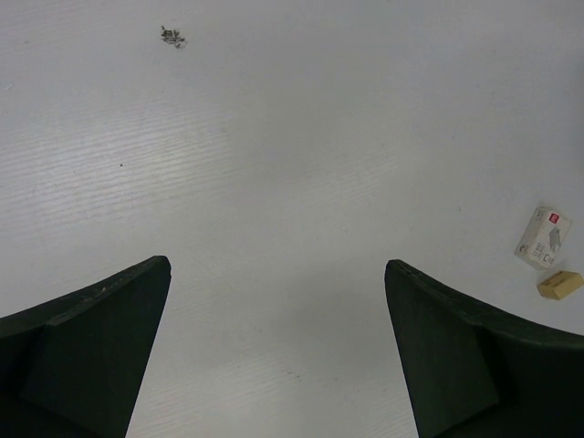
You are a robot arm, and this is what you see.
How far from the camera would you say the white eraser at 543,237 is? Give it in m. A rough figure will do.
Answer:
0.34 m
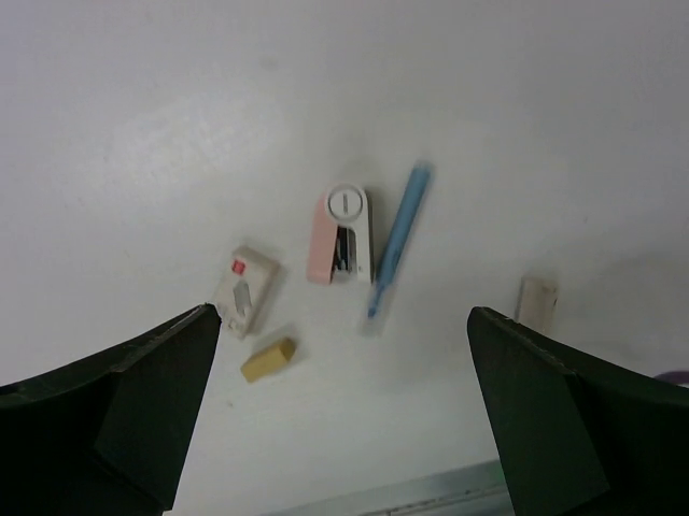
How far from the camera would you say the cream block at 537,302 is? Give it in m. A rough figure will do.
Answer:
0.26 m
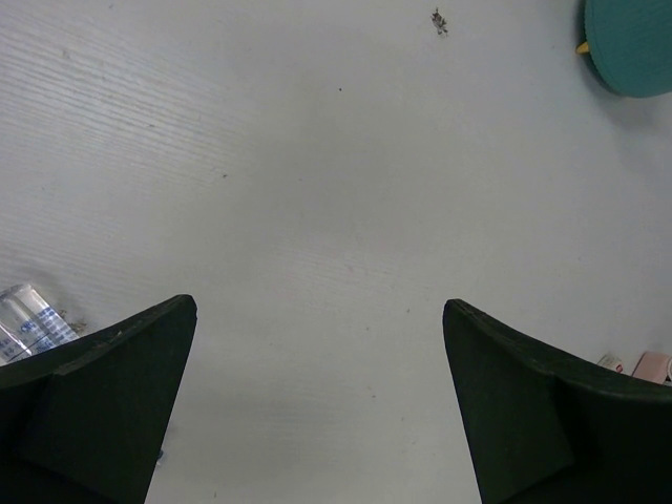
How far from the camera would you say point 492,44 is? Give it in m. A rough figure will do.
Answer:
0.37 m
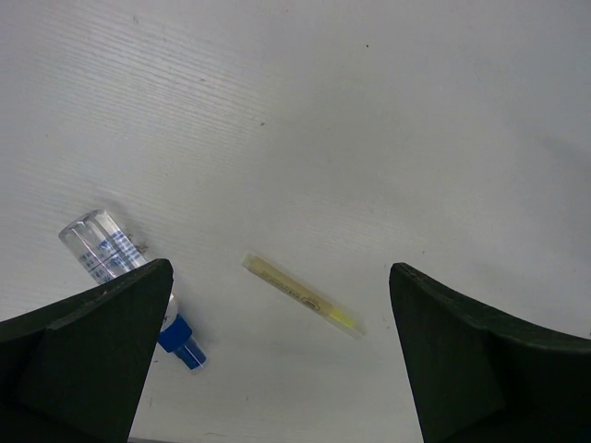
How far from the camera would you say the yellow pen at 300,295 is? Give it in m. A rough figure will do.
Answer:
0.29 m
